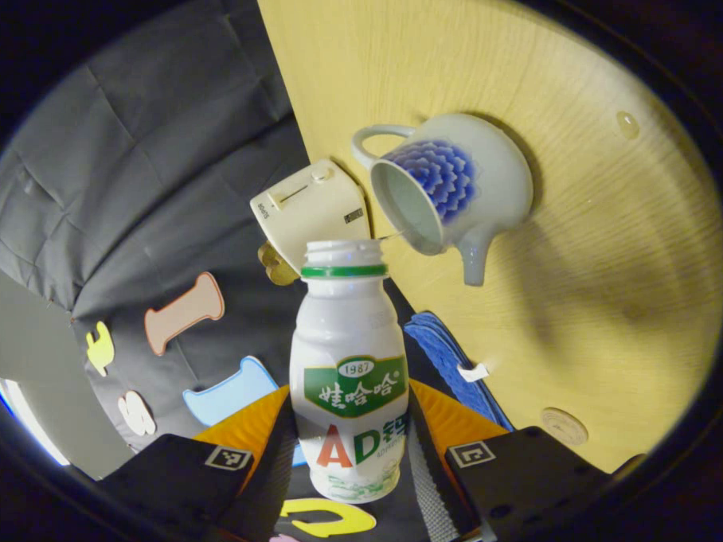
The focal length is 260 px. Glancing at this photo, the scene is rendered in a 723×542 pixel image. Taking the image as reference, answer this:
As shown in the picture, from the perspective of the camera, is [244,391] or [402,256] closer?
[402,256]

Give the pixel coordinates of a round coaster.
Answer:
(564,426)

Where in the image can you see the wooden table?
[599, 248]

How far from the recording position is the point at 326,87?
0.202m

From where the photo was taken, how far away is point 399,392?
0.338 ft

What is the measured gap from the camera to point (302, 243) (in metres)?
0.364

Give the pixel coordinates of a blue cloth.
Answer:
(452, 356)

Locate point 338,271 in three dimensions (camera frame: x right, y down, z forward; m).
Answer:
(-0.009, 0.000, 0.098)

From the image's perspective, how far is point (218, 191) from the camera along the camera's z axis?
0.582 meters

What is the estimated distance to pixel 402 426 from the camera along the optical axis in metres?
0.105

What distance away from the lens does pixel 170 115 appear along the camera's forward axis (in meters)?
0.393

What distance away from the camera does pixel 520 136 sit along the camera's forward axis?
88mm

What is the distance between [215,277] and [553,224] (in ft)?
2.246

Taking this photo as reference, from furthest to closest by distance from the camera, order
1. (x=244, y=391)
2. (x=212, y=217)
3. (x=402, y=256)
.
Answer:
(x=212, y=217) → (x=244, y=391) → (x=402, y=256)

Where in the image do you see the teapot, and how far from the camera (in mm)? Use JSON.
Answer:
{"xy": [448, 185], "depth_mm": 88}

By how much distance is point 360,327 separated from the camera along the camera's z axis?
9.8 cm

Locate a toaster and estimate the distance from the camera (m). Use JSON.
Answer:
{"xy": [310, 209], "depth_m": 0.344}

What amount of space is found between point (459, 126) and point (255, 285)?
0.581 m

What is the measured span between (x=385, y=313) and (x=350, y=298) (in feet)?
0.057

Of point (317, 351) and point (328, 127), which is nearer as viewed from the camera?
point (317, 351)

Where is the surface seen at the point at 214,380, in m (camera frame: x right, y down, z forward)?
(-0.365, 0.313, 0.505)

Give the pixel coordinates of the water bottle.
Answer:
[350, 384]

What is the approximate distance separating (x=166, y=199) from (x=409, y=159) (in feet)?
2.505
